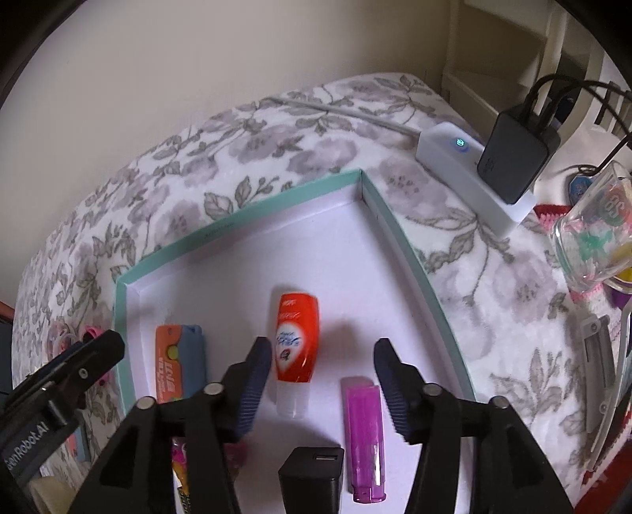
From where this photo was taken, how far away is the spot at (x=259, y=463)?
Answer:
125 millimeters
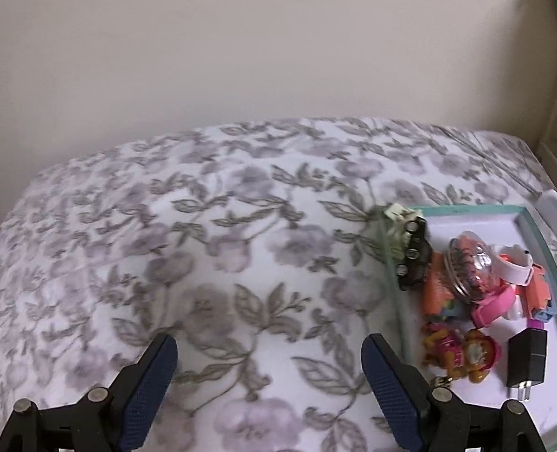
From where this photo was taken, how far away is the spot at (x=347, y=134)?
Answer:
453 millimeters
